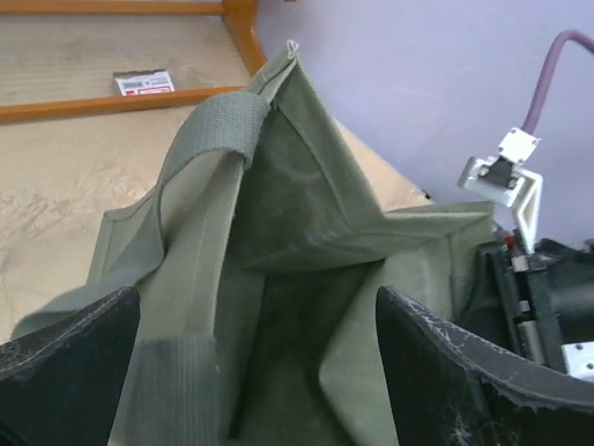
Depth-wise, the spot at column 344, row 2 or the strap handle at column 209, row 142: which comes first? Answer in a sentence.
I'd say the strap handle at column 209, row 142.
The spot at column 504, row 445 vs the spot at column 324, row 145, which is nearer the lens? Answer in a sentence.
The spot at column 504, row 445 is closest.
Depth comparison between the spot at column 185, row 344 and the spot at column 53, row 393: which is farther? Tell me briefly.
Probably the spot at column 185, row 344.
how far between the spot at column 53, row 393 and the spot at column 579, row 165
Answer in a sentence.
I get 65.9cm.
